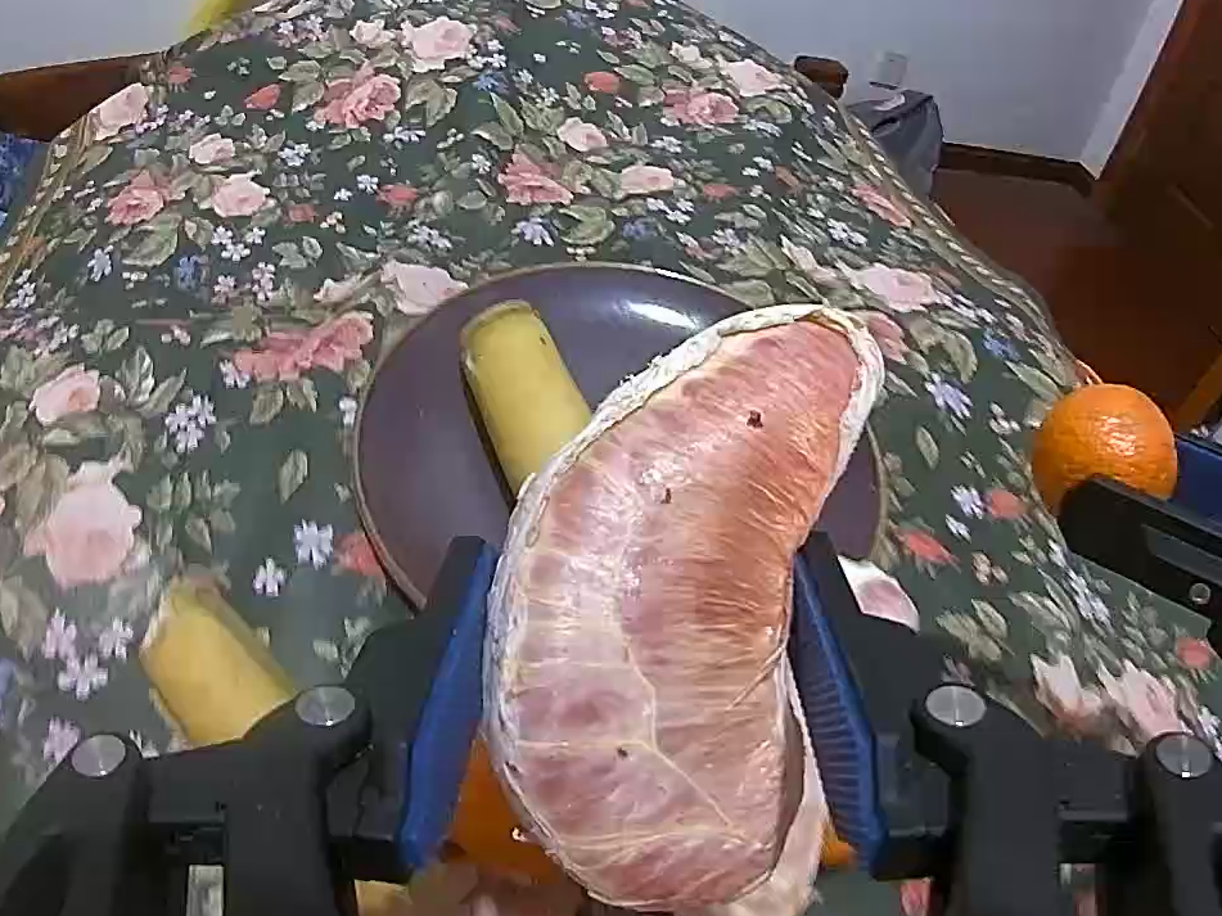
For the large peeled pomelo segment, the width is 0.041 m.
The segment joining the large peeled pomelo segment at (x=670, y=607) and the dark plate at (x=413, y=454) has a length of 0.189 m.
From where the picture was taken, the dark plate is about 0.268 m away.
